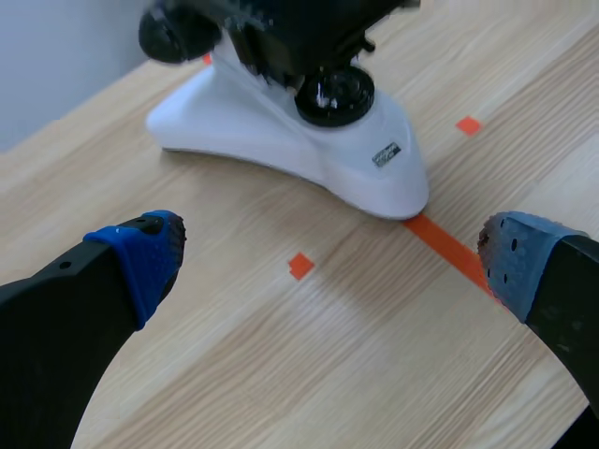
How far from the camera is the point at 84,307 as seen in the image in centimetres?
7.5

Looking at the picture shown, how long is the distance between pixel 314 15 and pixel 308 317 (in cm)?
21.0

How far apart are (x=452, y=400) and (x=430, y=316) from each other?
5.9 centimetres

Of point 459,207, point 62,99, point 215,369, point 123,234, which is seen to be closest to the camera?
point 123,234

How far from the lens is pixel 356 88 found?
28.6 centimetres

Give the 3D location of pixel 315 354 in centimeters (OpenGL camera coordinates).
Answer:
(1.0, -9.4, -27.9)

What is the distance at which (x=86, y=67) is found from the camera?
1.230 meters

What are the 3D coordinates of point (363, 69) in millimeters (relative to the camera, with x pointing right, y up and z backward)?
(49, 130, -295)

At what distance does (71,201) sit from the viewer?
15.85 inches

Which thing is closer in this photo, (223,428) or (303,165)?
(223,428)

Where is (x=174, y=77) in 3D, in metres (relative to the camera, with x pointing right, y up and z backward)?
(-0.167, 0.202, -0.477)

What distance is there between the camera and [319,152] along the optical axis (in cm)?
29.6

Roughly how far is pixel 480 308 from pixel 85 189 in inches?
16.22

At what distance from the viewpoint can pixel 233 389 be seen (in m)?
0.278

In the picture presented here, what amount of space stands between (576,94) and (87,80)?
4.589 feet

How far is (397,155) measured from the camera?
11.36 inches

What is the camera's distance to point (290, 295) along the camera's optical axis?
0.306 meters

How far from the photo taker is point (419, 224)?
1.034 feet

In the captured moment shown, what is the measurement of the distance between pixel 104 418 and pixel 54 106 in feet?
4.243

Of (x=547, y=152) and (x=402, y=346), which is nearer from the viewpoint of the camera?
(x=402, y=346)

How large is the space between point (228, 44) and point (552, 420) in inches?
14.68

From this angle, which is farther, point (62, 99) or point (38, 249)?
point (62, 99)

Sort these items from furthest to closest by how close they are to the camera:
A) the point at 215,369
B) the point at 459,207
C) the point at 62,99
the point at 62,99 > the point at 459,207 > the point at 215,369
